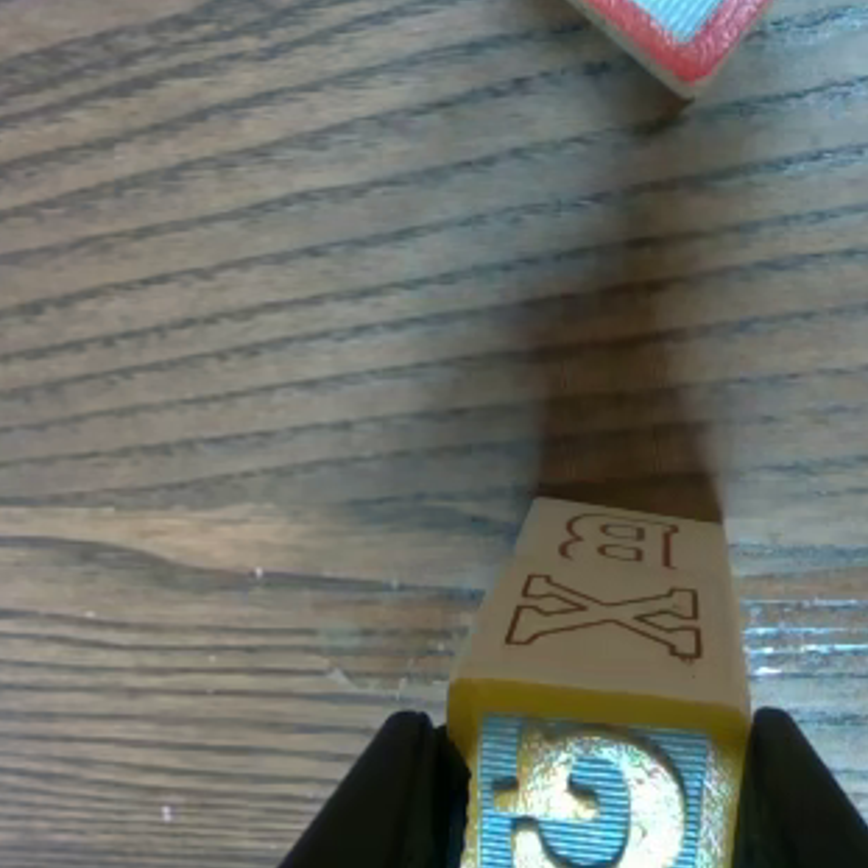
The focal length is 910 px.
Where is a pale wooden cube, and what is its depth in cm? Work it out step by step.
Position in the image: (601, 668)
Edge pixels: (451, 703), (742, 737)
Apparent size = √((742 − 451)² + (737 − 703)²) = 293 px
Real size ≈ 2.9 cm
Depth = focal length × real size / apparent size = 910 × 2.9 / 293 = 9.0 cm
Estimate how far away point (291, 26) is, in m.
0.129
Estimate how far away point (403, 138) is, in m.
0.132
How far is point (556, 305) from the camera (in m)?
0.136
